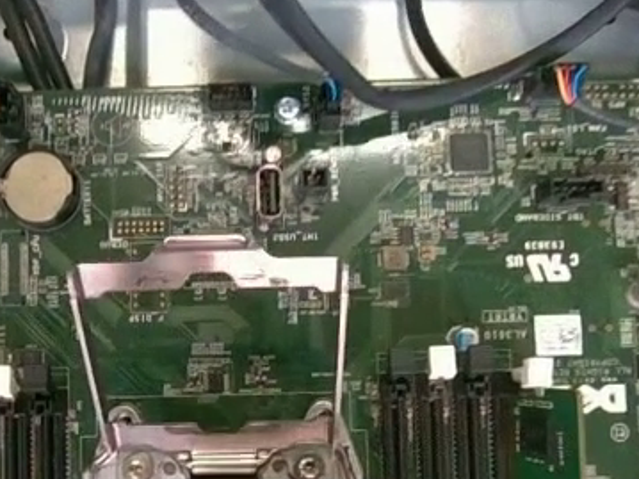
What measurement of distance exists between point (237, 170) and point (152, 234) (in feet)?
0.10

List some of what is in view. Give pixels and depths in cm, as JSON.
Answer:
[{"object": "cpu cover", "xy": [210, 266], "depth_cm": 19.6}]

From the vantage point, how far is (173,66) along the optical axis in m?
0.22

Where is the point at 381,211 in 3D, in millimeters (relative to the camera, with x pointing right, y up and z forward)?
(17, 8, 206)

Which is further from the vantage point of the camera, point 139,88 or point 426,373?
point 139,88

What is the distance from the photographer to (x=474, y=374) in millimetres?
182

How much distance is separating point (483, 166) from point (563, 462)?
8.5 centimetres

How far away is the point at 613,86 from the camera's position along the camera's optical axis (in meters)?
0.22

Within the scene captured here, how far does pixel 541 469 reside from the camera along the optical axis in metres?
0.18

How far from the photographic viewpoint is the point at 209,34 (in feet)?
0.74

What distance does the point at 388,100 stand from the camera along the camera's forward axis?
195 mm

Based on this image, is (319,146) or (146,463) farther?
(319,146)

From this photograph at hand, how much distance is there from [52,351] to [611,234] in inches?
6.36

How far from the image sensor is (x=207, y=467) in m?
0.18

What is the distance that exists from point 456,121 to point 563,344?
0.229 feet

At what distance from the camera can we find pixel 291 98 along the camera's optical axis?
0.21 m

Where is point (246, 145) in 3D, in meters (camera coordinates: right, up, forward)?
(-0.021, 0.027, 0.206)
